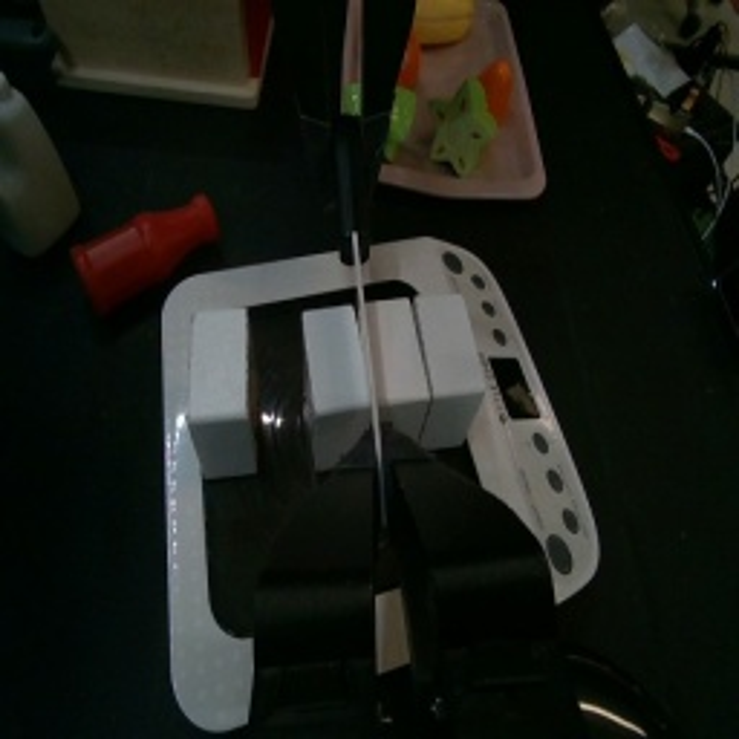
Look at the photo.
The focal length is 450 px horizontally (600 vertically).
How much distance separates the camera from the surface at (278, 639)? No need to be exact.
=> Roughly 7 centimeters.
